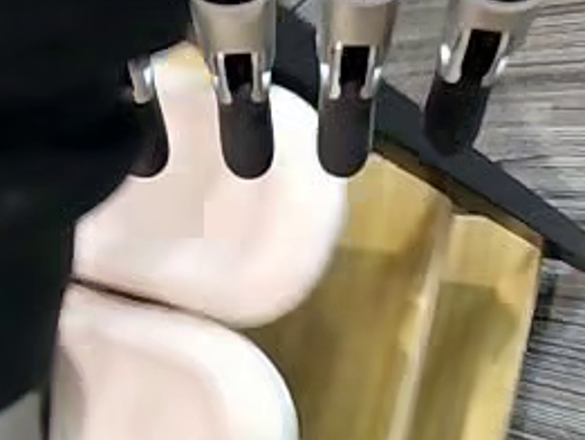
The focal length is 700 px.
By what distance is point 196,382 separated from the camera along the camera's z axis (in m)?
0.235

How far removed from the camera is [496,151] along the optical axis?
2.270 ft

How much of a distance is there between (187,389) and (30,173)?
0.650ft

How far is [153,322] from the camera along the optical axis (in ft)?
0.844

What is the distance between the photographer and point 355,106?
0.550 ft

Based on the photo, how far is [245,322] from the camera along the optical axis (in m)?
0.235

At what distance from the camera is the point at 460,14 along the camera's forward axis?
0.135 meters

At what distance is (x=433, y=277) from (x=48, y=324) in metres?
0.371

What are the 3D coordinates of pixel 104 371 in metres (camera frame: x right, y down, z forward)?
(-0.075, 0.060, 0.268)

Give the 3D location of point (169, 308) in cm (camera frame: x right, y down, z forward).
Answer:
(-4.6, 3.4, 26.0)

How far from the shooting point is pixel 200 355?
0.236 meters

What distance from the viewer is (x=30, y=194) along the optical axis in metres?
0.050

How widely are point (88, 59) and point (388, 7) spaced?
94 millimetres

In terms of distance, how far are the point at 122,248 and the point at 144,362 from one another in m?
0.048

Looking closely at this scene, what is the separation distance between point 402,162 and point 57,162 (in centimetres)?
29.9

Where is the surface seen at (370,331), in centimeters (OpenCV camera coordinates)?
(4.6, 6.6, 41.4)

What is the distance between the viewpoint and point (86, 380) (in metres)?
0.275
